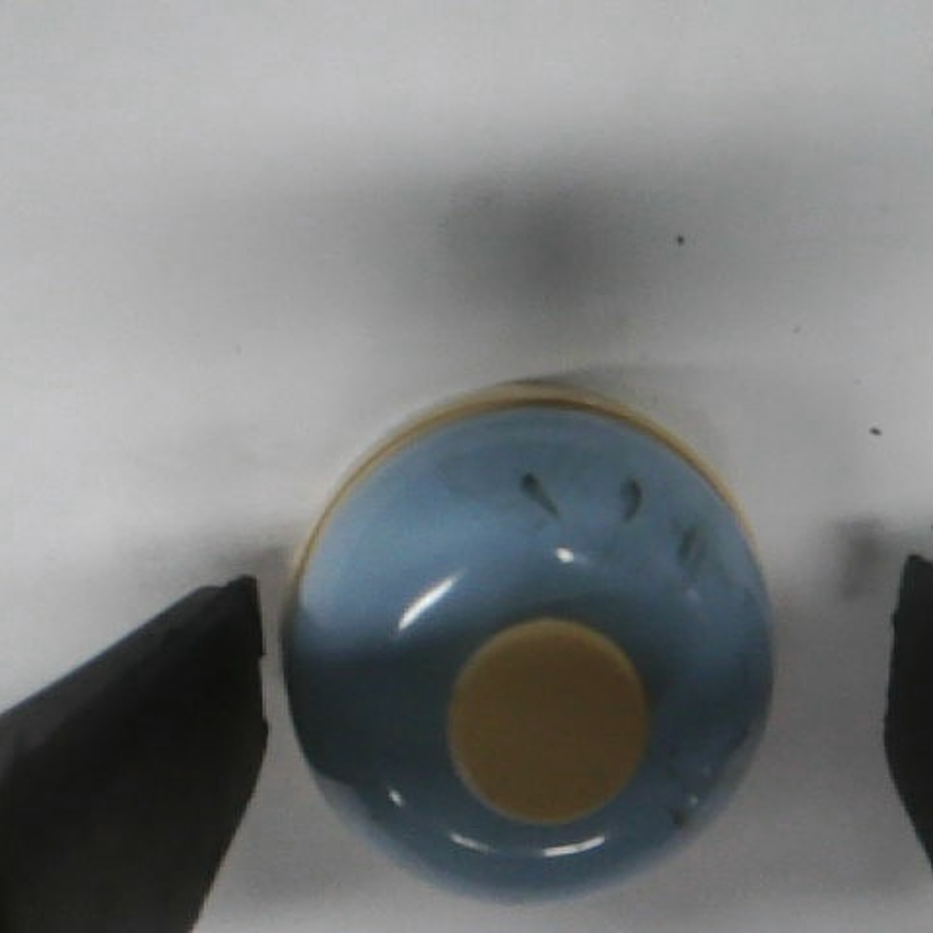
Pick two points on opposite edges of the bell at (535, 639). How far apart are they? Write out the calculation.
Real size ≈ 5.5 cm
Endpoints: (294, 724), (755, 563)
Size in pixels = √((755 − 294)² + (724 − 563)²) = 488 px
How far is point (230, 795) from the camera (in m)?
0.098
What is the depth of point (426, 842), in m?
0.103
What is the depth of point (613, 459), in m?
0.107
